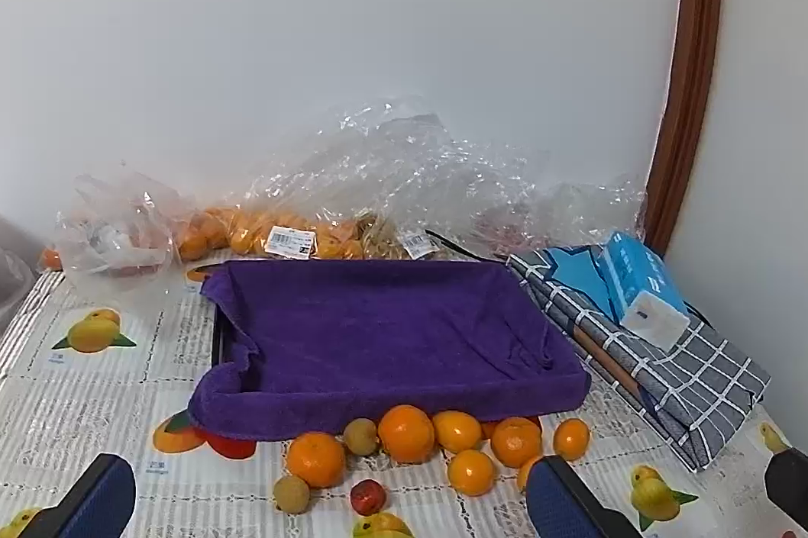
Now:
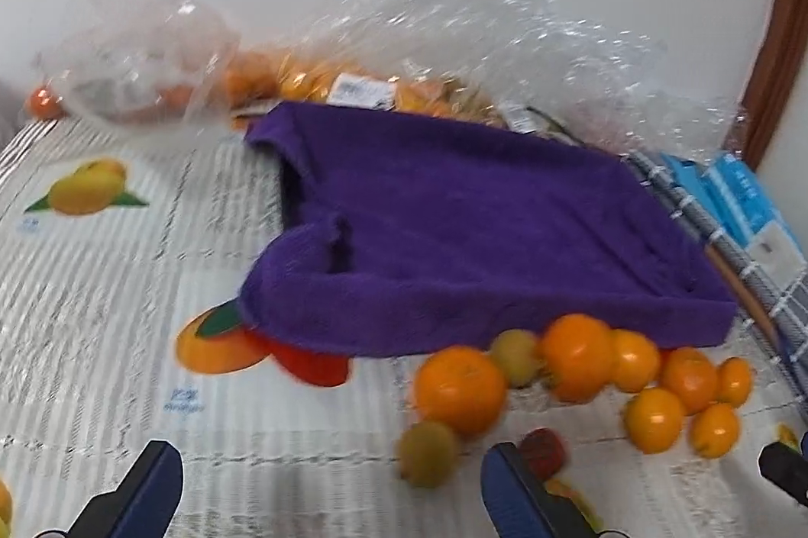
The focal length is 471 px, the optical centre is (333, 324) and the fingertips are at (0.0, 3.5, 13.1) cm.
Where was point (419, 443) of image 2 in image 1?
[285, 490]
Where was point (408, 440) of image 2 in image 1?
[278, 487]
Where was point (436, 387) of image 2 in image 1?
[298, 458]
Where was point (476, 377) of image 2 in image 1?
[320, 451]
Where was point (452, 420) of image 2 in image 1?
[305, 477]
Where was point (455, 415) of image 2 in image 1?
[307, 474]
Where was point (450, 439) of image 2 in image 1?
[306, 488]
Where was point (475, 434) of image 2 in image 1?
[321, 485]
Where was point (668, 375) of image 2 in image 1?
[494, 439]
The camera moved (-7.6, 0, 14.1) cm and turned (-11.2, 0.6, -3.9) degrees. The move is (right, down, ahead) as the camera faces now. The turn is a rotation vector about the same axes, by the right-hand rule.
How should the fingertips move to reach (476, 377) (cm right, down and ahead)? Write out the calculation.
Match in image 1: (320, 451)
Lens distortion: small
Without the rotation = (320, 451) rotated by (11.2, -0.6, 3.9) degrees = (310, 355)
Shift in x = 310 - 476 = -166 px
Pixels from centre = 310 - 333 = -23 px
Depth = (focal length · move right - pixels from centre · move ahead) / shift = (471 · (-7.6) - (-23) · 14.1) / (-166) = (-3579.6 - (-324.3)) / (-166) = -3255.3 / (-166) = 19.6 cm
Right of the camera ≈ 6.2 cm
Down from the camera ≈ 2.3 cm
From the fingertips = (right, down, depth) - fingertips = (6.2, 2.3, 19.6) - (0.0, 3.5, 13.1) = (6.2, -1.2, 6.5) cm
Is that point where the fingertips would close? no
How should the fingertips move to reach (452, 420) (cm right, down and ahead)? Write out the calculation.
Match in image 1: (305, 477)
Lens distortion: small
Without the rotation = (305, 477) rotated by (11.2, -0.6, 3.9) degrees = (294, 378)
Shift in x = 294 - 452 = -158 px
Pixels from centre = 294 - 333 = -39 px
Depth = (focal length · move right - pixels from centre · move ahead) / shift = (471 · (-7.6) - (-39) · 14.1) / (-158) = (-3579.6 - (-549.9)) / (-158) = -3029.7 / (-158) = 19.2 cm
Right of the camera ≈ 5.0 cm
Down from the camera ≈ 4.1 cm
From the fingertips = (right, down, depth) - fingertips = (5.0, 4.1, 19.2) - (0.0, 3.5, 13.1) = (5.0, 0.6, 6.1) cm
Is that point where the fingertips would close? no
